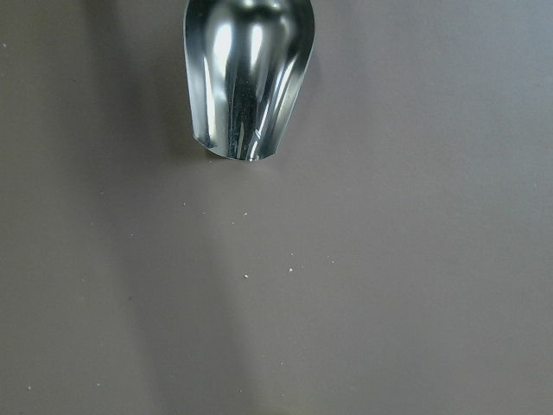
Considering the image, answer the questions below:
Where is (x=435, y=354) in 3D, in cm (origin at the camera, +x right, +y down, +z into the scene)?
(14.3, 13.3, 36.0)

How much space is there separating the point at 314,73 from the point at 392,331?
235mm

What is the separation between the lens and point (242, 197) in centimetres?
34.5

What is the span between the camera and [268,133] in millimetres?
321

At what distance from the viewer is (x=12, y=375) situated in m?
0.37

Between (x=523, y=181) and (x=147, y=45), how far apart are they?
336 mm

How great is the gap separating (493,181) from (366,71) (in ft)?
0.47

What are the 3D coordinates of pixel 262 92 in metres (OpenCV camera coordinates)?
(-0.012, -0.090, 0.314)

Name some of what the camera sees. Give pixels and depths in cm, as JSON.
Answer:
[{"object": "metal scoop", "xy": [245, 78], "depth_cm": 31.3}]

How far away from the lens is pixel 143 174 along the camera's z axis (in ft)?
1.13

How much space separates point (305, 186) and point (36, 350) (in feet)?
0.94

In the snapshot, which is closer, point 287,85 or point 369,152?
point 287,85

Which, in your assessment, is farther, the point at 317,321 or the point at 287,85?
the point at 317,321

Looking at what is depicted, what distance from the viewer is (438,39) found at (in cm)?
32.7

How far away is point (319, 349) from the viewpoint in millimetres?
361

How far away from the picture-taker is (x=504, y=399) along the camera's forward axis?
0.36 m

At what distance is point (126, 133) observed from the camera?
1.116 feet
